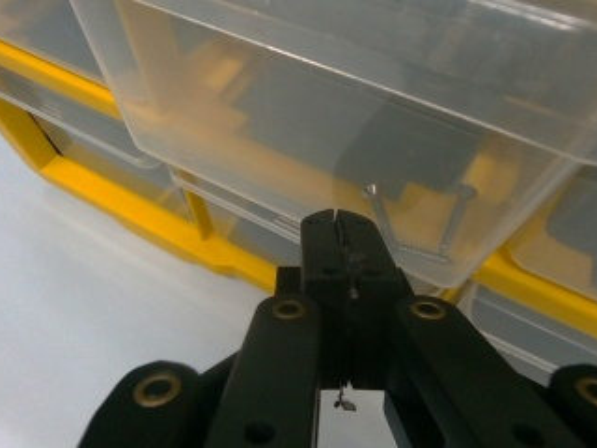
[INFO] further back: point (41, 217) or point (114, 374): point (41, 217)
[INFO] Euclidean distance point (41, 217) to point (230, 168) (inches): 8
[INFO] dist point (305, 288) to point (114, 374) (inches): 7
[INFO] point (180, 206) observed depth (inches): 9
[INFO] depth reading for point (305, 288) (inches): 3
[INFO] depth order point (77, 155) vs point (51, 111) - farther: point (77, 155)
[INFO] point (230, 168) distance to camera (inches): 6
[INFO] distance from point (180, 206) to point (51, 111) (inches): 3
